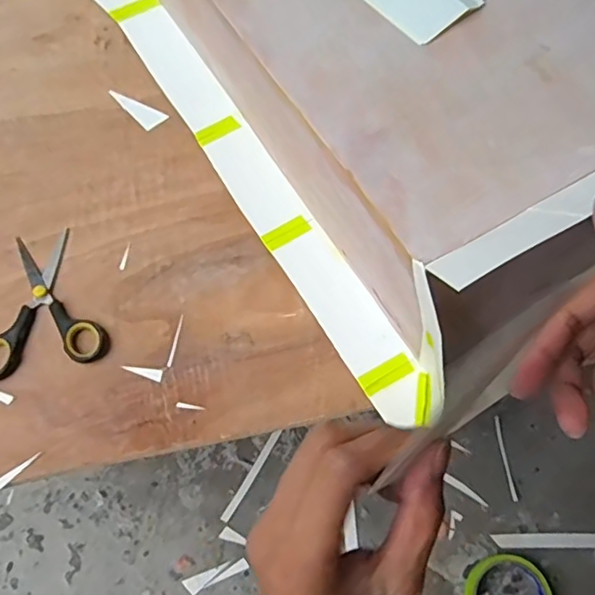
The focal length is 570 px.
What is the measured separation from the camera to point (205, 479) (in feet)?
2.140

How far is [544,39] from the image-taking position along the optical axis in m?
0.388

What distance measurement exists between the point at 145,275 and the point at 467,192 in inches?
10.93

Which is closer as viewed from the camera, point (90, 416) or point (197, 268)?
point (90, 416)

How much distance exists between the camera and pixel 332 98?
37.7cm

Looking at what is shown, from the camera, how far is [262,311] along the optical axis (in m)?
0.470

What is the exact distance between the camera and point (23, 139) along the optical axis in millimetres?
558

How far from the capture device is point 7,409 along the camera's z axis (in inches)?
17.79

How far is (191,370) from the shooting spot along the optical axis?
45.6 centimetres

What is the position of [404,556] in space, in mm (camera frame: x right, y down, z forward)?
(47, 112, 238)

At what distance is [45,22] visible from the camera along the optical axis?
2.028 ft

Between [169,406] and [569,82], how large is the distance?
37.1 centimetres

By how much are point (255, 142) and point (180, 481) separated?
0.384 m

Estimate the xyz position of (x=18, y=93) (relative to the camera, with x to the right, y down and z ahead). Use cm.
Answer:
(-26.4, -19.4, 58.1)

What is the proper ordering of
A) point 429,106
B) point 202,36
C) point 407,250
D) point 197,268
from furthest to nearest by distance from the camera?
point 202,36
point 197,268
point 429,106
point 407,250

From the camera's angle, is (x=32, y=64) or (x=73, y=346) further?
(x=32, y=64)

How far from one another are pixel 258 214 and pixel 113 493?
0.373 metres

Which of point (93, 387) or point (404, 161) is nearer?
point (404, 161)

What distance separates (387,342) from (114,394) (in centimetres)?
21.6

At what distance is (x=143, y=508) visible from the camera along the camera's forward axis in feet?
2.120

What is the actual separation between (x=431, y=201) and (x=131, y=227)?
281 mm

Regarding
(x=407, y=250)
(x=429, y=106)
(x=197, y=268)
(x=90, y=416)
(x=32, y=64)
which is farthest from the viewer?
(x=32, y=64)

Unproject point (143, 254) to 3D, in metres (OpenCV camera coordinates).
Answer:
(-0.129, -0.036, 0.499)
